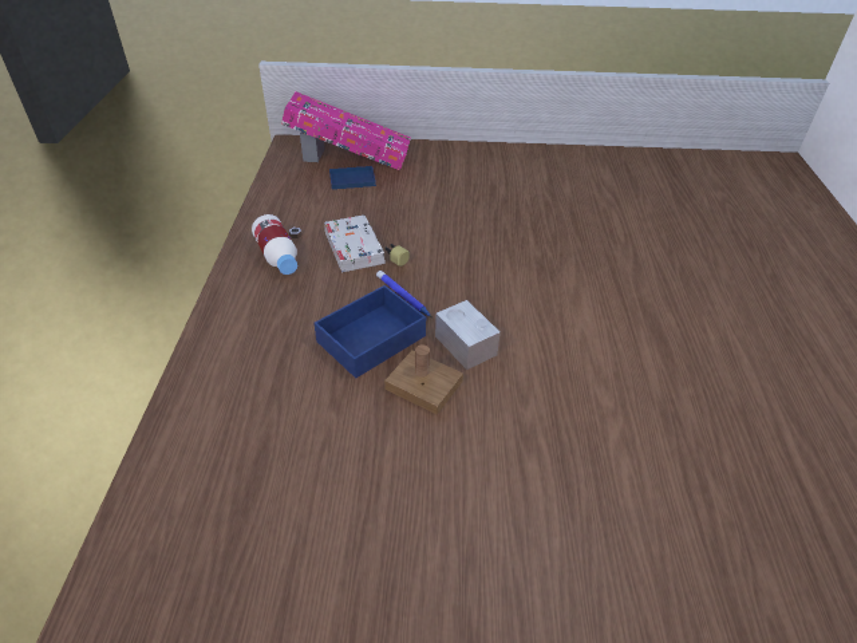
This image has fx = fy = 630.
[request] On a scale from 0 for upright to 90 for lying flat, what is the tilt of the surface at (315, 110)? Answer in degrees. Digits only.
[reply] 71
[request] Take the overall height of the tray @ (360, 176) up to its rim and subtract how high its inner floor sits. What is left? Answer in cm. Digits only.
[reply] 0.8
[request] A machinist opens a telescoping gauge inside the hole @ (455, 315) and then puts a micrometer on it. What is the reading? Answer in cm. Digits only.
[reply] 2.7
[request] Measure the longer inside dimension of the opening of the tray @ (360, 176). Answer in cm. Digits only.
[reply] 8.2
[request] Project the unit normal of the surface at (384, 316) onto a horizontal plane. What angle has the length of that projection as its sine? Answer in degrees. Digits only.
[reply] 1
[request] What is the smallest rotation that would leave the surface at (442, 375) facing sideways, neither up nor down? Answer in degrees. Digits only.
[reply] 90
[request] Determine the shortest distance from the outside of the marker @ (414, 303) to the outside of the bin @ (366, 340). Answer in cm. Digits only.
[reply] 2.5
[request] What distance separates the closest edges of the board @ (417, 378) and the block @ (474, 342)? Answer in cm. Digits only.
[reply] 2.2
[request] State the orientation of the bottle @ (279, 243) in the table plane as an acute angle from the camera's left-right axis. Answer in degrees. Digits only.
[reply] 63
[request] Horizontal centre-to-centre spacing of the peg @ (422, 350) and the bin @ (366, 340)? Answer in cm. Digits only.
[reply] 11.0
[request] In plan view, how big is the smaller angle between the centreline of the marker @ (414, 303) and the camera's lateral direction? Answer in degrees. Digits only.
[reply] 51
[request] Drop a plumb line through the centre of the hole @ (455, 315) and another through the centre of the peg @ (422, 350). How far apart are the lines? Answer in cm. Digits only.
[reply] 9.5
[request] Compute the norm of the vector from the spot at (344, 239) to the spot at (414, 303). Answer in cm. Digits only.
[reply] 19.0
